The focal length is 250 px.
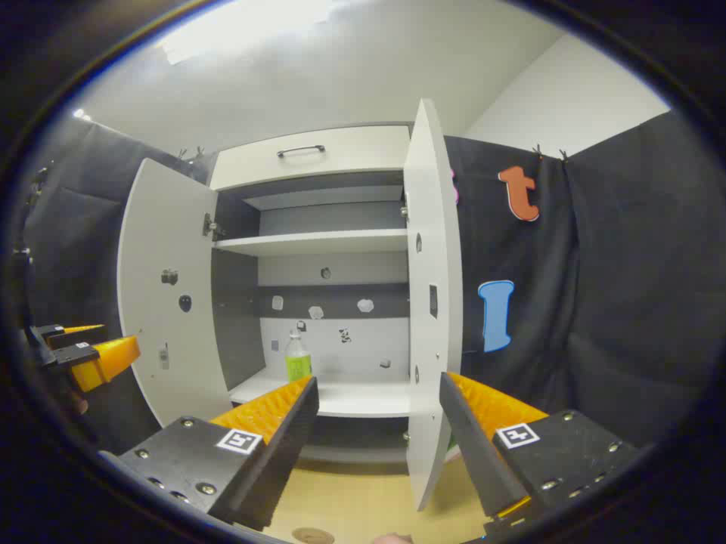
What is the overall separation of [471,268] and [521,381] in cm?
63.8

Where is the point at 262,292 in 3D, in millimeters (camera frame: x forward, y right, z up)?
(739, -330, -72)

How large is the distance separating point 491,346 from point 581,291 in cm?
51.3

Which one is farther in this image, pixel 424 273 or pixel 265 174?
pixel 265 174

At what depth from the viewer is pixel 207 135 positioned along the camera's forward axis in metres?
1.613

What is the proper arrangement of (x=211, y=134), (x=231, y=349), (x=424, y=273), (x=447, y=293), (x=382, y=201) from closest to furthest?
(x=447, y=293) → (x=424, y=273) → (x=231, y=349) → (x=382, y=201) → (x=211, y=134)

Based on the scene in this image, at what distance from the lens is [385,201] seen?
2.300 ft

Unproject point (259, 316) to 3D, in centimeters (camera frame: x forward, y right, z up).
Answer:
(73.7, -34.3, -16.3)

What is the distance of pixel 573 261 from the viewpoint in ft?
2.477

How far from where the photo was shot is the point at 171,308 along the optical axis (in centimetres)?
33.8

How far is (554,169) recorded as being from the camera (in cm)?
77.7

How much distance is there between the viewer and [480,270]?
79.3 cm

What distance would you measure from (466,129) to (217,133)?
2428 millimetres

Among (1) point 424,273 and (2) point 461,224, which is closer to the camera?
(1) point 424,273

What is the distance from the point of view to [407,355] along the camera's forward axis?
2.325 ft

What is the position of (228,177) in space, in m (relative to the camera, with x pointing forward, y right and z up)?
(0.483, -0.329, 0.260)

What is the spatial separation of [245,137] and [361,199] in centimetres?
207.4

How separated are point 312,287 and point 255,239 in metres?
0.282

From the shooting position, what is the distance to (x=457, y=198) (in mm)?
792

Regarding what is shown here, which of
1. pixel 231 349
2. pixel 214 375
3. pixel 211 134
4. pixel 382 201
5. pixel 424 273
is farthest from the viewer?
pixel 211 134

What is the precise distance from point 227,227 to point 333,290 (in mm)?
371

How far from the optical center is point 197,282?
1.413 ft
